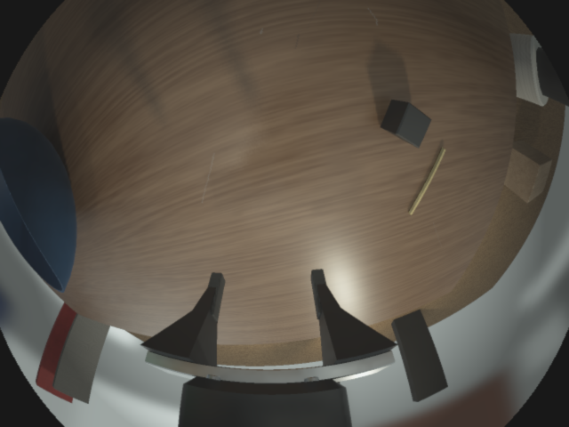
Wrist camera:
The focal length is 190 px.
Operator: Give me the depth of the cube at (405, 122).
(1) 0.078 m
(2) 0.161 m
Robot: 1
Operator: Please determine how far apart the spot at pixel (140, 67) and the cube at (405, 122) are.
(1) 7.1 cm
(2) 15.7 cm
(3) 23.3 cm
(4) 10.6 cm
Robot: 2
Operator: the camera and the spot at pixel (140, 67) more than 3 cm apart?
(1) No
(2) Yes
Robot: 2
